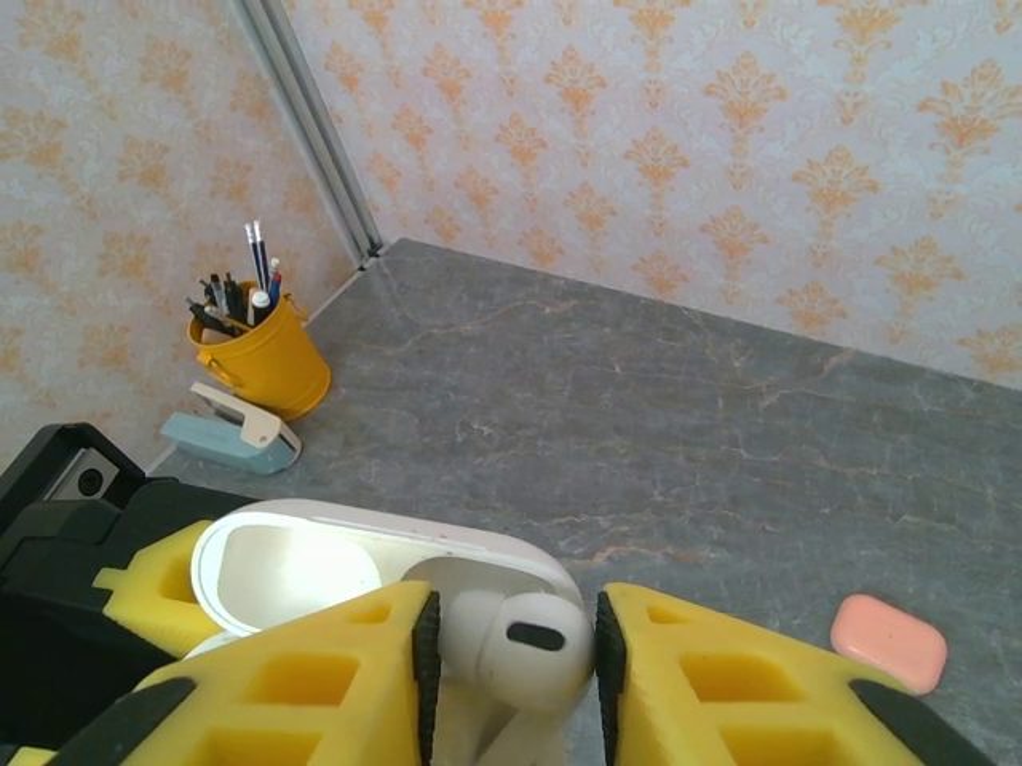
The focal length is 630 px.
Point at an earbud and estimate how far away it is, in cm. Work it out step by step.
Location: (522, 647)
Edges: (513, 705), (519, 595)
Span in pixels = √((519 − 513)² + (705 − 595)²) = 110 px
True span ≈ 1.5 cm
Depth = focal length × true span ÷ span in pixels = 630 × 1.5 ÷ 110 = 8.6 cm
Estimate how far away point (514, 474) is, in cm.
53.9
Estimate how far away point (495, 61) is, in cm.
55.5
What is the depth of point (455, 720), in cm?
9.5
